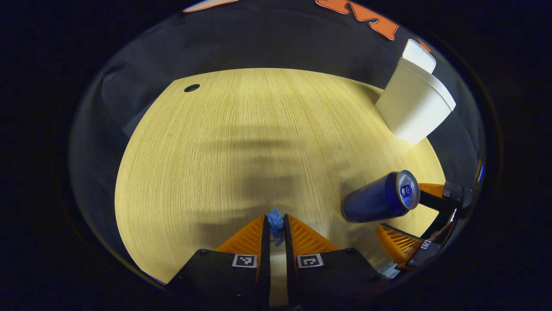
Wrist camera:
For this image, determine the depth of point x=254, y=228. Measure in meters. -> approximately 0.103 meters
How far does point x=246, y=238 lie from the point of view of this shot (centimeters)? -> approximately 8.7 centimeters
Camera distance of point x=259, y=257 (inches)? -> approximately 2.5 inches
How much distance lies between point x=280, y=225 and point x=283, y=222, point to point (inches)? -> approximately 0.2 inches
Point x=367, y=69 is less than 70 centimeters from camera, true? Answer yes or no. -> yes
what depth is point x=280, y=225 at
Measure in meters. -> approximately 0.116 meters
